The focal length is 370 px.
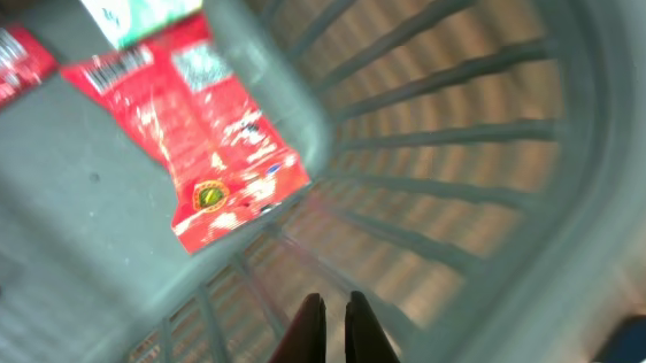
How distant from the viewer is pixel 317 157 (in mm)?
337

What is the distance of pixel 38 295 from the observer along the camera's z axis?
0.911 feet

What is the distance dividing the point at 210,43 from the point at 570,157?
0.860 ft

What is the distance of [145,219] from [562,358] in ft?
1.86

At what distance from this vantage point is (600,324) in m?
0.53

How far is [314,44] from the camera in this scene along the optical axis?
272 mm

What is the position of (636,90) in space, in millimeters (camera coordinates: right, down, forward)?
(112, -33, 128)

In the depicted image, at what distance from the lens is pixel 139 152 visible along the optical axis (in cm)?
29.7

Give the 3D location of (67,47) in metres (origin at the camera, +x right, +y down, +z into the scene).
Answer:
(-0.186, -0.098, 0.276)

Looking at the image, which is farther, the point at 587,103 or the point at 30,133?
the point at 30,133

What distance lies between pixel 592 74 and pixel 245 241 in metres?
0.26

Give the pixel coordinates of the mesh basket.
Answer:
(452,145)

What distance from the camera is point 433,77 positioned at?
0.21 m

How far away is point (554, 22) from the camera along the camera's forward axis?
0.14 metres

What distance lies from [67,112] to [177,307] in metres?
0.17

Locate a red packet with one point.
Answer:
(193, 128)

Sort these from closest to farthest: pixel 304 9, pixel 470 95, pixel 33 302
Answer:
pixel 470 95
pixel 304 9
pixel 33 302

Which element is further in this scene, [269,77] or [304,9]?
[269,77]

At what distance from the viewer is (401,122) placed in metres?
0.25
